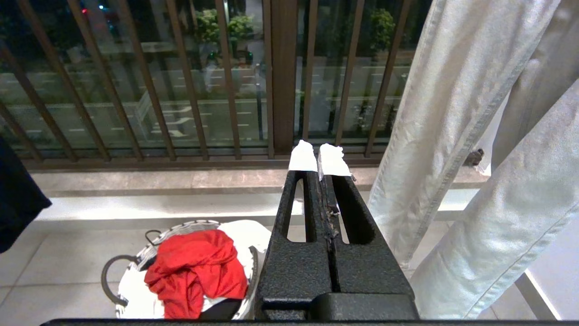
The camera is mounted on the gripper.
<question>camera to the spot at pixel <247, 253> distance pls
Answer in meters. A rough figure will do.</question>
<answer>About 0.79 meters from the camera.</answer>
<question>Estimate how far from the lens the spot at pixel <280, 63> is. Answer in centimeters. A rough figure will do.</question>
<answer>Approximately 88 centimeters.</answer>
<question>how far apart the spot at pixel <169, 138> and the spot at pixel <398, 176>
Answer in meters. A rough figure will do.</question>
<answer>That's roughly 0.81 meters.</answer>
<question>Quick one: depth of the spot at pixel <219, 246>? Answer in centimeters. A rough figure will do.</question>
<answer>The spot at pixel <219, 246> sits about 76 centimeters away.</answer>
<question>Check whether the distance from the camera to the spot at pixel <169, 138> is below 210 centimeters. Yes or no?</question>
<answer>yes</answer>
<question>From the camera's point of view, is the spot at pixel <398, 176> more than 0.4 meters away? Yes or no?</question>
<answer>yes</answer>
